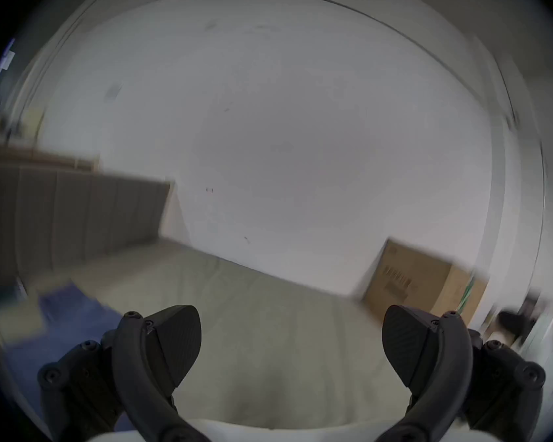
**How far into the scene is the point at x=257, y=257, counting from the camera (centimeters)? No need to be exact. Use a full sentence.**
From where the picture was taken, the point at x=257, y=257 is about 116 centimeters away.

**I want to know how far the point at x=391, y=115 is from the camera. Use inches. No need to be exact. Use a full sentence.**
Relative to the camera, the point at x=391, y=115 sits at a depth of 42 inches.

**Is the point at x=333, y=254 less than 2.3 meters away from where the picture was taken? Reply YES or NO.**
YES

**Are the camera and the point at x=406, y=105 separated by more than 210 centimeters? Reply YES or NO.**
NO

